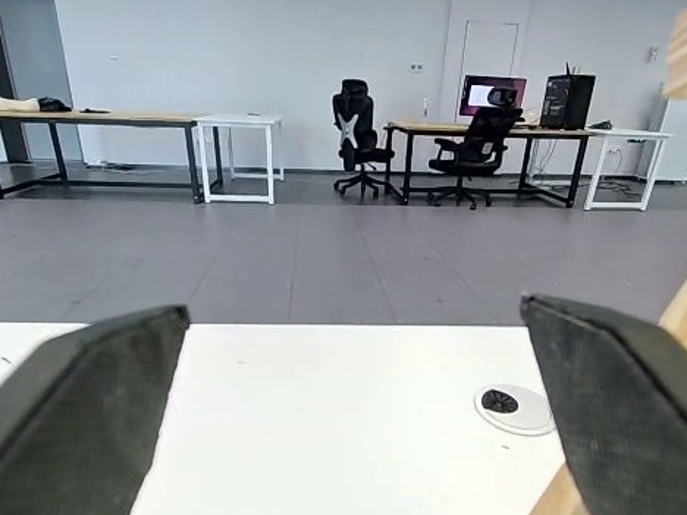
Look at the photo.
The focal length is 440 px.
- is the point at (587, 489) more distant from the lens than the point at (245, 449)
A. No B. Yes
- A
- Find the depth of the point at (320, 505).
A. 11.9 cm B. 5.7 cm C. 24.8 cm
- C
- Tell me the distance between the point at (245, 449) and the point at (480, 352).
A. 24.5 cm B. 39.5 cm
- A
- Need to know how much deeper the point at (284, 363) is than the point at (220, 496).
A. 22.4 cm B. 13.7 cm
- B
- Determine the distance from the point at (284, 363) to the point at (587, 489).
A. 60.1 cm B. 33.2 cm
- B
